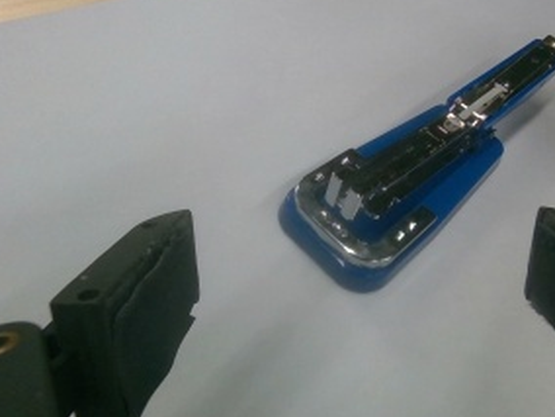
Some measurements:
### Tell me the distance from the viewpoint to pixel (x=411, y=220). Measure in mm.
179

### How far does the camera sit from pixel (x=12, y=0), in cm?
30.5

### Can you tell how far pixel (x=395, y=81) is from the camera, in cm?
27.2

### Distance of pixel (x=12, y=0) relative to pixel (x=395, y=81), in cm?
26.5

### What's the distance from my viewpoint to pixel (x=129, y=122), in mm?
220

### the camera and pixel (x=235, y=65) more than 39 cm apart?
No

